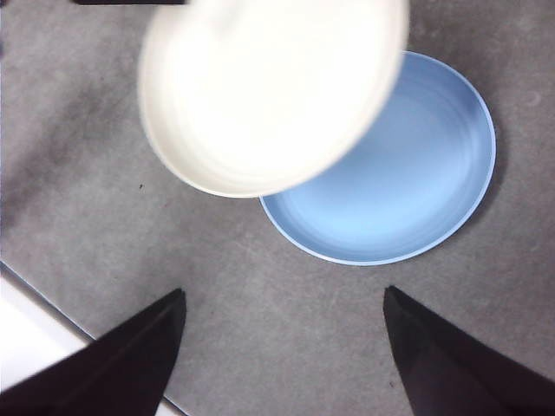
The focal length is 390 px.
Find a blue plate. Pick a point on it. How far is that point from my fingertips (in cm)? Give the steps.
Where the fingertips would meet: at (287, 300), depth ≈ 12.3 cm
Blue plate: at (414, 177), depth ≈ 33.0 cm
Ahead = object depth - fingertip depth = 33.0 - 12.3 = 20.7 cm
Right of the fingertips ≈ 10.9 cm
Down from the fingertips ≈ -5.5 cm
Straight-line distance = √(ahead² + right² + down²) = √(20.7² + 10.9² + (-5.5)²) = 24.0 cm
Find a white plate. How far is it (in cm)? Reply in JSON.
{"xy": [261, 90], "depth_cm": 27.8}
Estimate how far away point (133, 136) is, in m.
0.455
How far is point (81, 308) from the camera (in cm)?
39.9
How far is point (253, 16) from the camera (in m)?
0.277
